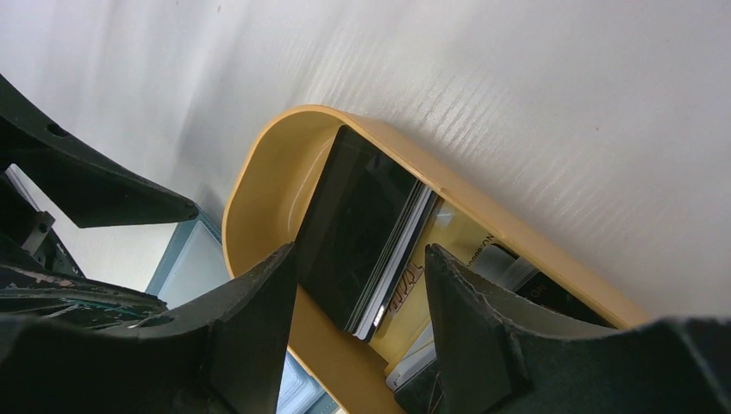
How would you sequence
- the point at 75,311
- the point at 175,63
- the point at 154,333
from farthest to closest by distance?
1. the point at 175,63
2. the point at 75,311
3. the point at 154,333

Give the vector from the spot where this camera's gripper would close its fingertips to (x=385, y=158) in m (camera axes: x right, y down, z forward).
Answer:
(0.011, -0.038, 0.012)

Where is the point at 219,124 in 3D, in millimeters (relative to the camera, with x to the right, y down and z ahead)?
(-92, -53, 237)

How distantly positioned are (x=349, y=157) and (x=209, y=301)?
0.100 m

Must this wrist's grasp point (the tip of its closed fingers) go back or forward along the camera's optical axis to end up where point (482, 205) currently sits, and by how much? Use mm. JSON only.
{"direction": "back", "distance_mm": 19}

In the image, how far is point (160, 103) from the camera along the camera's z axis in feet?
0.874

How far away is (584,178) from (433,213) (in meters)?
0.058

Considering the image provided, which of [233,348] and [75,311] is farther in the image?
[75,311]

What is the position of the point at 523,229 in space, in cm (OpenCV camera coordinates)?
(5.8, 0.8, 13.4)

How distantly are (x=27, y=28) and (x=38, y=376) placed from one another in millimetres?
482

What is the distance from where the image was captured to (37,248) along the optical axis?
21.1cm

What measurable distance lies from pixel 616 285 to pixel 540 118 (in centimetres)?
6.9

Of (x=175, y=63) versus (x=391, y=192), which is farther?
(x=175, y=63)

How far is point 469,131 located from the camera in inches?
6.26

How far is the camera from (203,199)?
0.829ft

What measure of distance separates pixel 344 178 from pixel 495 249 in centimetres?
7.4

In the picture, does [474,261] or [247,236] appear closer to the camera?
[474,261]

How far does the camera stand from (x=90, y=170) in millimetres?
194

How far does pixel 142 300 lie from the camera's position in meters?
0.172

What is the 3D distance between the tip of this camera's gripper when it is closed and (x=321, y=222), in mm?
42

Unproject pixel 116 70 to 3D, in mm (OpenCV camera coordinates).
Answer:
(-195, -109, 291)

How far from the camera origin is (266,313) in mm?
102

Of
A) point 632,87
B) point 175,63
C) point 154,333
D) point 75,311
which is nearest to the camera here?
point 154,333

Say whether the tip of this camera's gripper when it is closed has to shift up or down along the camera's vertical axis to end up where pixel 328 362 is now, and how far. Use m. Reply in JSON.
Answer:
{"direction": "down", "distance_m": 0.052}

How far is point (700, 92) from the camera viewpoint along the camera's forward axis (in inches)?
4.75

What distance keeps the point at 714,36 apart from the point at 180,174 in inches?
11.12

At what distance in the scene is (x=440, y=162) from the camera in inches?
6.44
